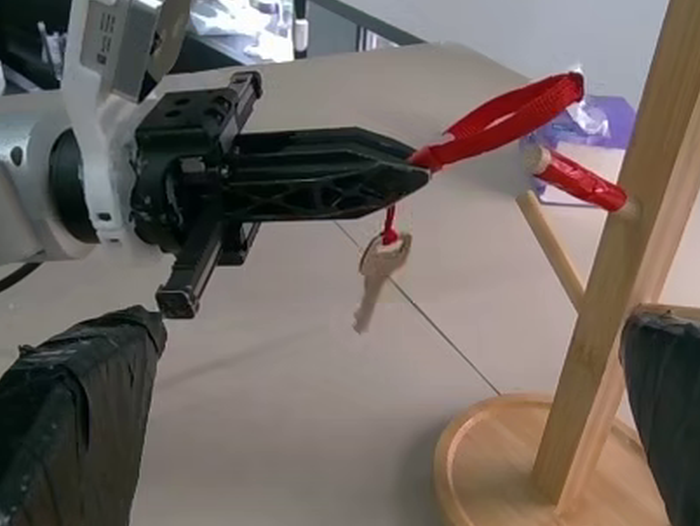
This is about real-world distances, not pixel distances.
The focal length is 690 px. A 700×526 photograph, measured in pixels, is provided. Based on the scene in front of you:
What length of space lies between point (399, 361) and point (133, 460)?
0.350 metres

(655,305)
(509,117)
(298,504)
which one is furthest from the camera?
(298,504)

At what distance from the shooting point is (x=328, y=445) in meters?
0.376

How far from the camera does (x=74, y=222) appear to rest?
27.0 cm

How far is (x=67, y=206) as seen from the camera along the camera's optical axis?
265 mm

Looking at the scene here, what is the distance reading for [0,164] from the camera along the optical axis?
0.251 m

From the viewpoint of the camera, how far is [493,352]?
443mm

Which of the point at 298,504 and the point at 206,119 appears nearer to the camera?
the point at 206,119

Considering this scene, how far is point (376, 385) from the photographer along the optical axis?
414 millimetres

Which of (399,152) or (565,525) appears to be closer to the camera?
(399,152)

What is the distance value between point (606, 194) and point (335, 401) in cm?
22.2

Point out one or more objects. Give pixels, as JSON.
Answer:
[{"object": "small silver key", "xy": [375, 279]}]

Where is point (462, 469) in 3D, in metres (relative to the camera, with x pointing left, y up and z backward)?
(-0.057, -0.105, -0.350)

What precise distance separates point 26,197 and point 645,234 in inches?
9.03

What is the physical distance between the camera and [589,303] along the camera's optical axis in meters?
0.276

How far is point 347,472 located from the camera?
1.187ft

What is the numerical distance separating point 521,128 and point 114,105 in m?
0.139

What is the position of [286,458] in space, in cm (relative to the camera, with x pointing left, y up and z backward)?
(3.4, -10.5, -36.6)
